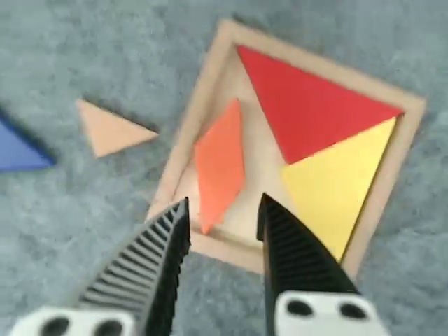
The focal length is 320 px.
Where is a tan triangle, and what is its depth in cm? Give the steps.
Position in the image: (108, 129)
Edge pixels: (99, 156), (118, 115)
Apparent span = sqrt((118 - 99)^2 + (156 - 115)^2) = 45 px
Real span ≈ 2.4 cm
Distance = focal length * real span / apparent span = 320 * 2.4 / 45 = 17.1 cm
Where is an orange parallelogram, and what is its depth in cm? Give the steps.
Position in the image: (218, 164)
Edge pixels: (195, 168), (244, 165)
Apparent span = sqrt((244 - 195)^2 + (168 - 165)^2) = 49 px
Real span ≈ 2.7 cm
Distance = focal length * real span / apparent span = 320 * 2.7 / 49 = 17.6 cm
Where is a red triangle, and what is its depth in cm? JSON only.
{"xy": [308, 105], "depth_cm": 17.5}
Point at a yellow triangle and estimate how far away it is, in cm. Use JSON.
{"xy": [343, 185], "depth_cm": 17.9}
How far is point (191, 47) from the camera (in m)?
0.177
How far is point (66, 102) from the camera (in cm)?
17.5
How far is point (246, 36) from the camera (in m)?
0.174
